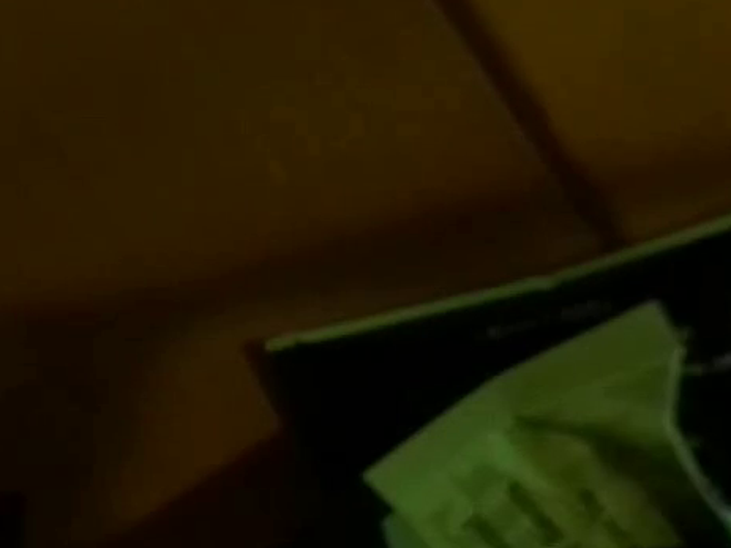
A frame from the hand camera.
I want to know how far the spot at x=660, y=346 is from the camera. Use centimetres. about 14.5 centimetres
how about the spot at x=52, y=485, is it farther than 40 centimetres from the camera nope
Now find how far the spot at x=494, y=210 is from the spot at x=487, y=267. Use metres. about 0.007 metres
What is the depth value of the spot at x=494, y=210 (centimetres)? about 15.1 centimetres
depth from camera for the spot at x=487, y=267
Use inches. about 6.0 inches
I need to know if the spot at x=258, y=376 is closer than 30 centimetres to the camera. yep
